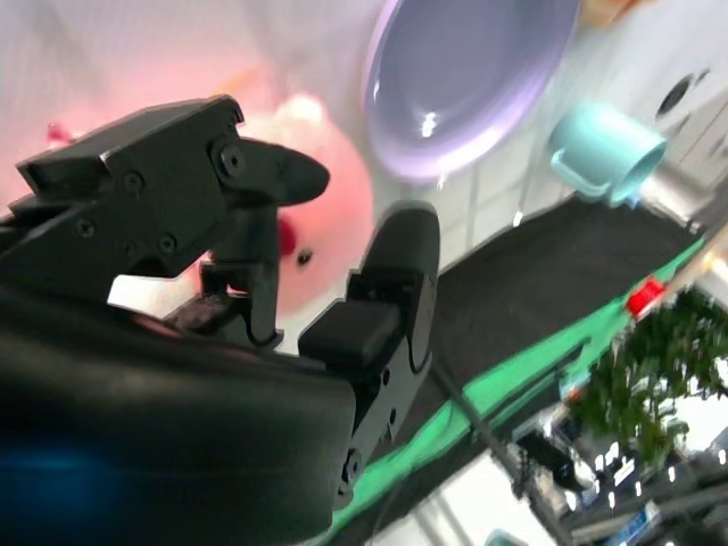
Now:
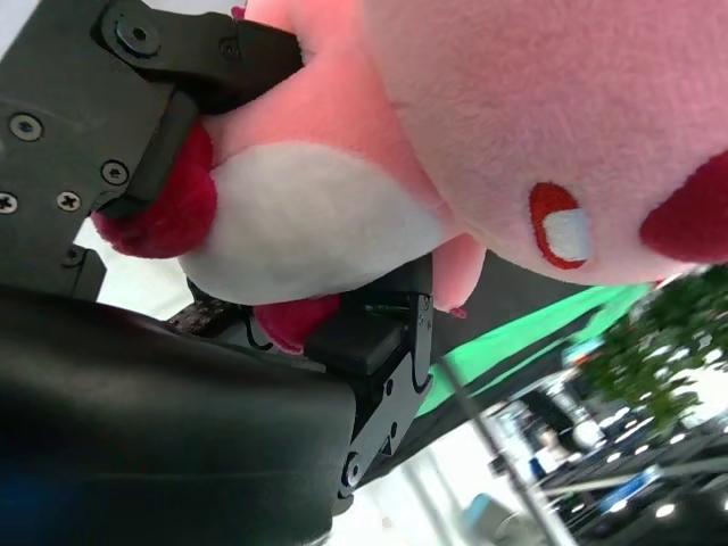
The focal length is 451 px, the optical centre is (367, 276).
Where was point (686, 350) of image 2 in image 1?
[665, 380]
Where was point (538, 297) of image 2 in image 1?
[533, 331]
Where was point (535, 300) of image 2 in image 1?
[531, 335]
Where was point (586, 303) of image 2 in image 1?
[574, 335]
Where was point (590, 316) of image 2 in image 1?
[579, 348]
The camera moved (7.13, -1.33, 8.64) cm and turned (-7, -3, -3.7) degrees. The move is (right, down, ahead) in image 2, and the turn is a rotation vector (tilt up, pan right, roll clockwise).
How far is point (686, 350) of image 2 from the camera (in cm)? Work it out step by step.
Same point in image 1: (665, 380)
Lens distortion: small
Corrected for the turn = (665, 380) rotated by (7, 3, 3.7) degrees = (687, 346)
Shift in y = 346 - 350 = -4 px, too small to triangulate
Depth by eye ≈ 469.5 cm
